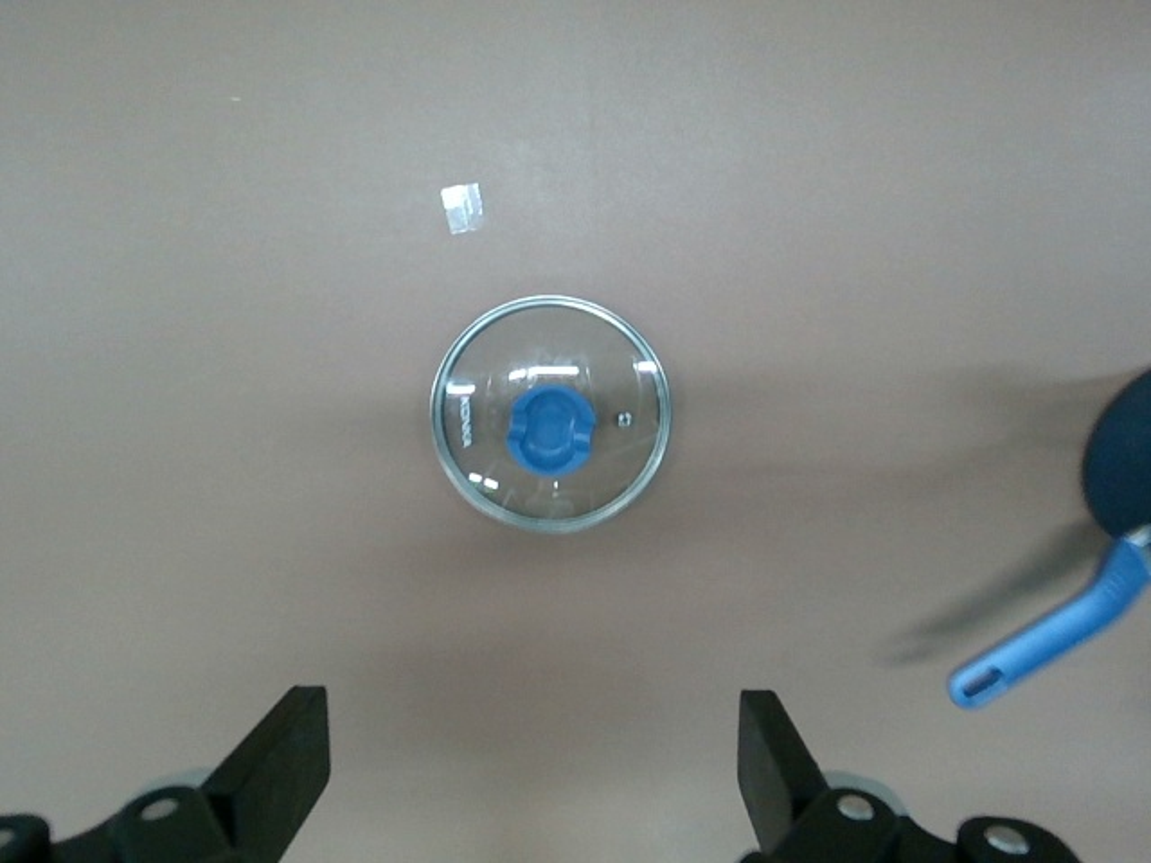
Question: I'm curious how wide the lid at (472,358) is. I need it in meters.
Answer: 0.173 m

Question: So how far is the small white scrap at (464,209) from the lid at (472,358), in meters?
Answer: 0.100 m

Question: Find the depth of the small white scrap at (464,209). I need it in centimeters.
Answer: 46.5 cm

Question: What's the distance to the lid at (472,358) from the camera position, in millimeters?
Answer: 491 mm

